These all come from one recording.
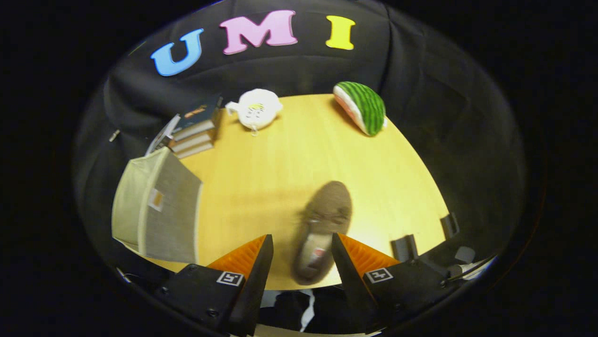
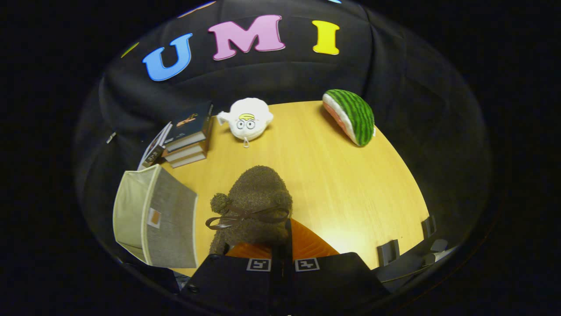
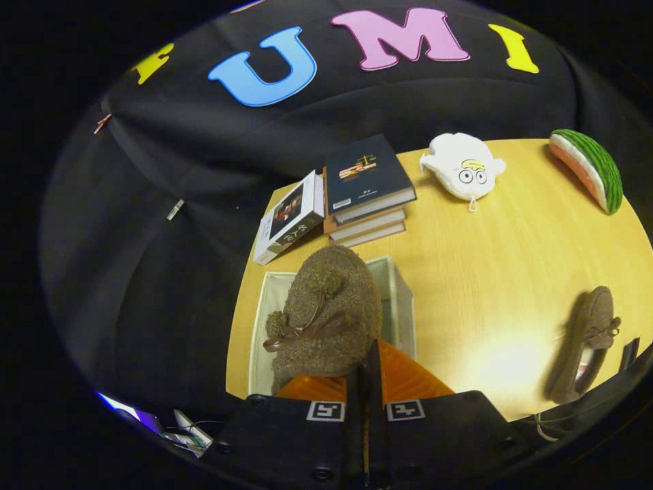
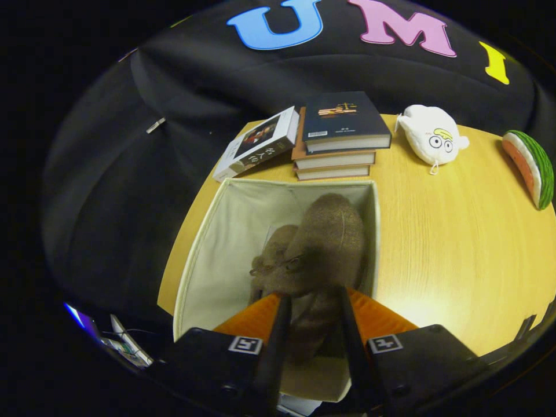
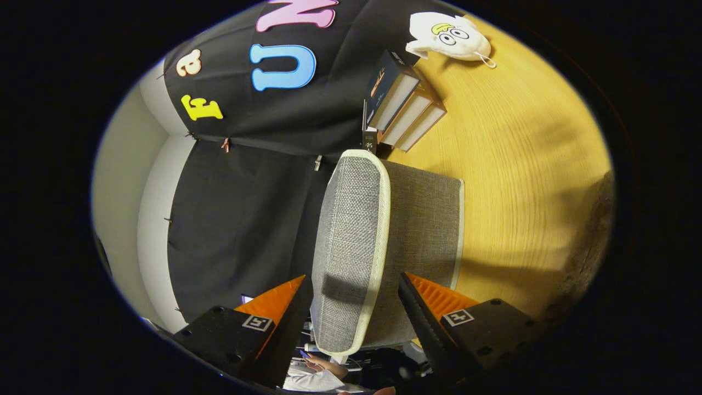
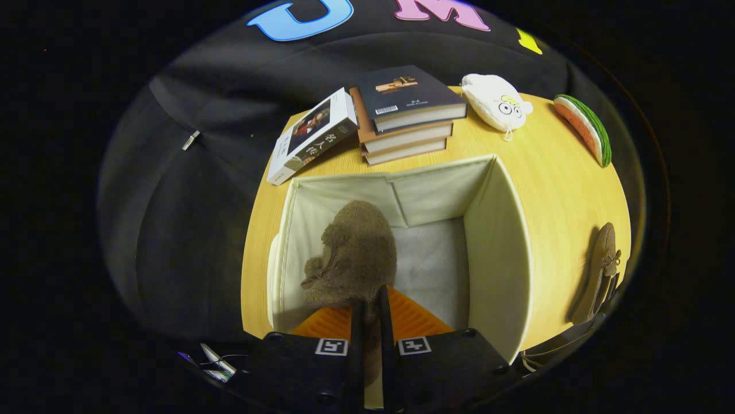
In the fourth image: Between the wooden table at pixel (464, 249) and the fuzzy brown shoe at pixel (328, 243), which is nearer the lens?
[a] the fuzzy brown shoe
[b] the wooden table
[a] the fuzzy brown shoe
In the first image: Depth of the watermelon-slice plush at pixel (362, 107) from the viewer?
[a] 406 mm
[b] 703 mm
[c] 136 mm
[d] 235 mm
[a] 406 mm
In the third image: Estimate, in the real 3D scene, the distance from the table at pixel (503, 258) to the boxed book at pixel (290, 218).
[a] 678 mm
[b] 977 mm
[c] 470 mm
[c] 470 mm
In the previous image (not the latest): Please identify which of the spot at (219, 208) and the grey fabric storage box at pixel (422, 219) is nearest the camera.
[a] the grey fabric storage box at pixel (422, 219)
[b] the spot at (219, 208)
[a] the grey fabric storage box at pixel (422, 219)
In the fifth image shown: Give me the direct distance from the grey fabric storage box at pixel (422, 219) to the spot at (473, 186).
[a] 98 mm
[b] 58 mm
[a] 98 mm
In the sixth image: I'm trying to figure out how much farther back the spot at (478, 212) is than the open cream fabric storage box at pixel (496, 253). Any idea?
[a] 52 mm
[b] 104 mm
[a] 52 mm
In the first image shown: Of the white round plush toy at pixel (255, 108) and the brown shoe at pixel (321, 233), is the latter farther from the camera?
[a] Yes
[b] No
[b] No
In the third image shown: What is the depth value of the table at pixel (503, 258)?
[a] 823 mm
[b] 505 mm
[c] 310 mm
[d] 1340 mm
[c] 310 mm
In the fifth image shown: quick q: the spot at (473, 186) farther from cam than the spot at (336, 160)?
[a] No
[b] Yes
[a] No
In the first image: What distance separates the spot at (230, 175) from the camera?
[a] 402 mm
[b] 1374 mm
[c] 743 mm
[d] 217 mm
[a] 402 mm
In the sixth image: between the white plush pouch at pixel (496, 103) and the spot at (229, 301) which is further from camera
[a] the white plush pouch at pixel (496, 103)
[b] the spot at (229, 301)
[b] the spot at (229, 301)
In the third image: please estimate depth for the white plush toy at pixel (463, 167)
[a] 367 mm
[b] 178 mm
[a] 367 mm
